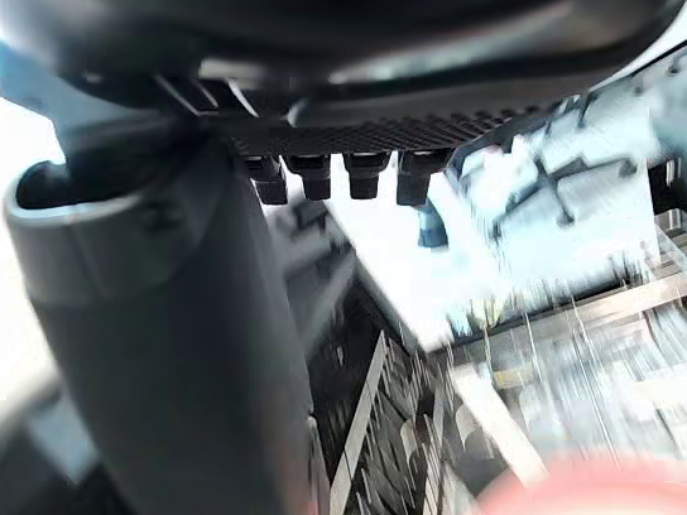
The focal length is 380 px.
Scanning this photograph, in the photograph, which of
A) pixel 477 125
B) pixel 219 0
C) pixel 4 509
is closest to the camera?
pixel 219 0

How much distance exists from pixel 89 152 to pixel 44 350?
0.21m

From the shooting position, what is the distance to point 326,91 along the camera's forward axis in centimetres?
4.9

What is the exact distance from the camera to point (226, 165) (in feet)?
0.19

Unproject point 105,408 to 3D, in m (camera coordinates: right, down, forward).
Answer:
(-0.036, 0.023, 0.057)

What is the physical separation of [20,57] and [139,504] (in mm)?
74

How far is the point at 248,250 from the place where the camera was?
62 millimetres

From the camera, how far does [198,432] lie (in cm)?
6.1

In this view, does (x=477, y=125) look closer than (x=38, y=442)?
Yes

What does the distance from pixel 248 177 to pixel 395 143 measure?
0.03 m

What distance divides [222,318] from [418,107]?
0.04 metres

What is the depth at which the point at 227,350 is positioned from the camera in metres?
0.06

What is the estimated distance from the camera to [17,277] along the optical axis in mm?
207

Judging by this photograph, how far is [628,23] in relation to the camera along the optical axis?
45 mm

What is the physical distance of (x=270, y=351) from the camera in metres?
0.07

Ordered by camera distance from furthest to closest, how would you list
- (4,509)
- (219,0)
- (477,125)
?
(4,509) → (477,125) → (219,0)

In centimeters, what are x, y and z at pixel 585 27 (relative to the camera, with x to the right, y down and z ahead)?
(2.8, -2.7, 4.4)

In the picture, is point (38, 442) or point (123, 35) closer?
point (123, 35)

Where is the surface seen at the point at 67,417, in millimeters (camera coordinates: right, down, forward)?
(-147, 85, 199)

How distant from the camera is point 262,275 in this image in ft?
0.22

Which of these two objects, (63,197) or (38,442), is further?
(38,442)
